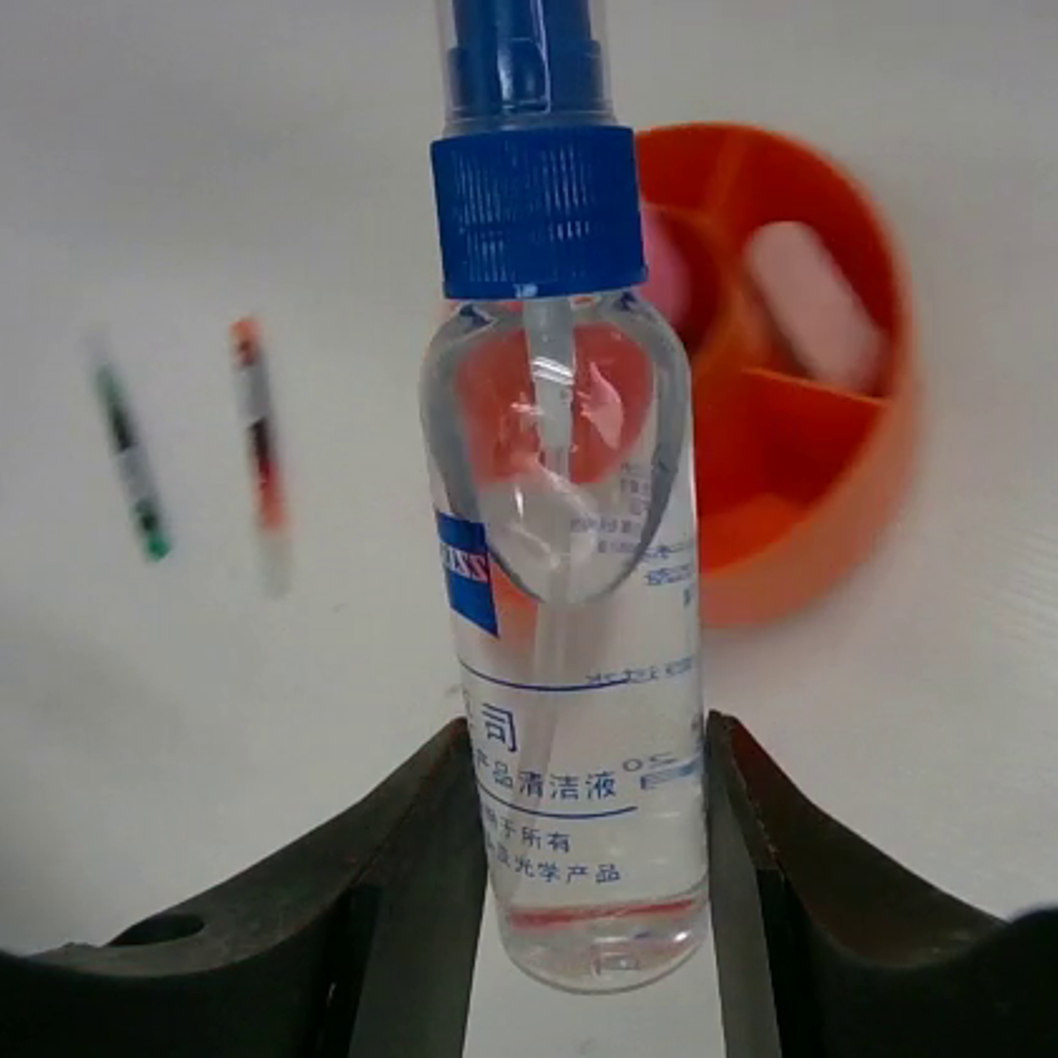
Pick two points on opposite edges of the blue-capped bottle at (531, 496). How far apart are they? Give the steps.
True size ≈ 3.0 cm
Opposite edges: (436, 500), (693, 490)
Size in pixels = √((693 − 436)² + (500 − 490)²) = 257 px
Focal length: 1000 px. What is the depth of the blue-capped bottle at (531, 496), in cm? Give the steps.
Distance from the camera = focal length × true size ÷ size in pixels = 1000 × 3.0 ÷ 257 = 11.7 cm
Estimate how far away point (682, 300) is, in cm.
25.2
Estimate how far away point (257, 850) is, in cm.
41.7
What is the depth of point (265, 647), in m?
0.438
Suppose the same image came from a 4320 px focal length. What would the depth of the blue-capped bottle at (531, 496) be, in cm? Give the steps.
Distance from the camera = focal length × true size ÷ size in pixels = 4320 × 3.0 ÷ 257 = 50.4 cm
